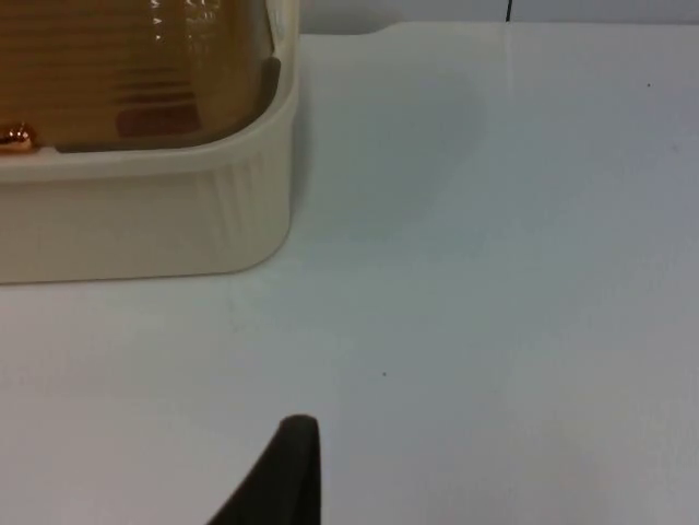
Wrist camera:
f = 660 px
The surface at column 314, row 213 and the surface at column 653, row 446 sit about 30.0 cm from each other.
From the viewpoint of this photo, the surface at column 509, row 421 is 42.2 cm away.
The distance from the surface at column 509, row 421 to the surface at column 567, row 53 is 44.0 cm.
